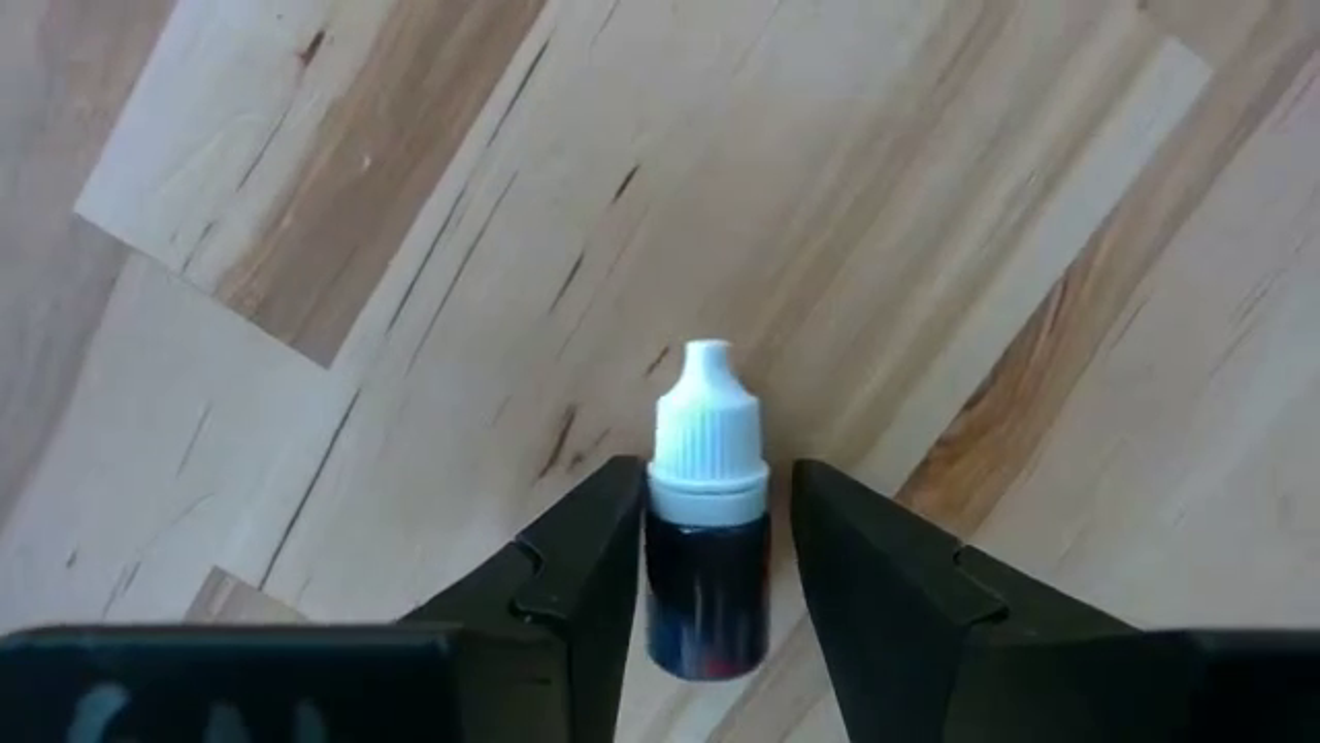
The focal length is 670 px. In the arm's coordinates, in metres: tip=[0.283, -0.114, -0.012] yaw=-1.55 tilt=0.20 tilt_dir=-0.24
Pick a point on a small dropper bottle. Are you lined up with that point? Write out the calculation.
Small dropper bottle: pixel (708, 517)
Spot straight below the gripper: (726, 494)
Offset right in the image ≈ -0.005 m
Offset up in the image ≈ 0.003 m
Image right, in the arm's axes = (cos(yaw), sin(yaw)) = (cos(-1.55), sin(-1.55)) = (0.021, -1.000)
Image up, in the arm's axes = (-sin(yaw), cos(yaw)) = (1.000, 0.021)
Move = offset right × image right + offset up × image up = -0.005 × (0.021, -1.000) + 0.003 × (1.000, 0.021) = (0.003, 0.005) m
Goal = tip + move = (0.283, -0.114) + (0.003, 0.005) = (0.286, -0.109) m
Length of the move = √(0.003² + 0.005²) = 0.006 m
Lined up (within 0.02 m)? 0.006 < 0.02, so yes
